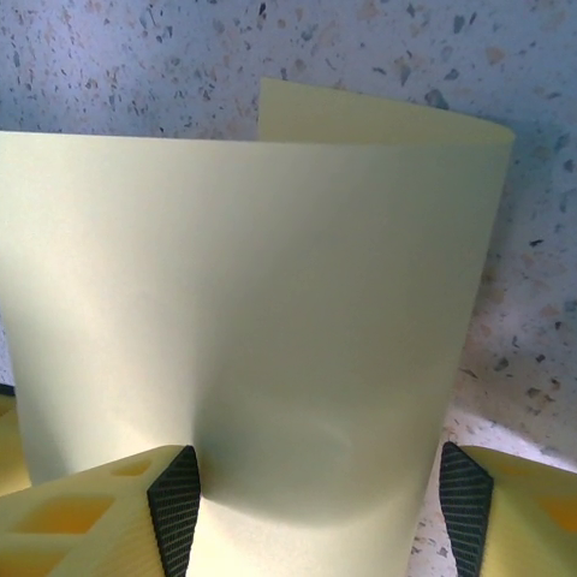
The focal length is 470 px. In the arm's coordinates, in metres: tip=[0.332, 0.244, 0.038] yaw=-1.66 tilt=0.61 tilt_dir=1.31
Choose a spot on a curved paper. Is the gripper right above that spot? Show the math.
Curved paper: pixel (239, 277)
Going straight down, the gripper lands at: (320, 468)
Error right in the image ≈ -0.011 m
Error up in the image ≈ 0.040 m
Image right, in the arm's axes = (cos(yaw), sin(yaw)) = (cos(-1.66), sin(-1.66)) = (-0.089, -0.996)
Image up, in the arm's axes = (-sin(yaw), cos(yaw)) = (0.996, -0.089)
Move = error right × image right + error up × image up = -0.011 × (-0.089, -0.996) + 0.040 × (0.996, -0.089) = (0.041, 0.007) m
Target = tip + move = (0.332, 0.244) + (0.041, 0.007) = (0.373, 0.251) m
Length of the move = √(0.041² + 0.007²) = 0.042 m
Lined up (within 0.02 m)? 0.042 ≥ 0.02, so no
